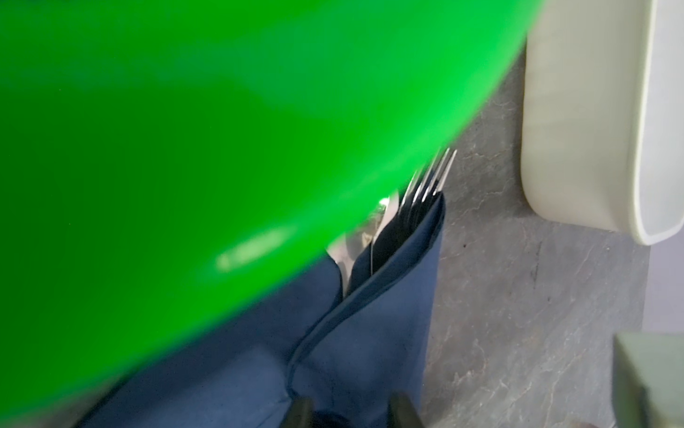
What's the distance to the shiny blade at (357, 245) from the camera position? 0.143m, roughly.
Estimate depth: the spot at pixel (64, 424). Close to 0.088m.
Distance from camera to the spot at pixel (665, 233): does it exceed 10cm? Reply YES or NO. YES.
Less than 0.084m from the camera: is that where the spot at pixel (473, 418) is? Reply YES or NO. NO.
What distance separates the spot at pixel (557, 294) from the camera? The camera is 0.272m from the spot at pixel (557, 294).
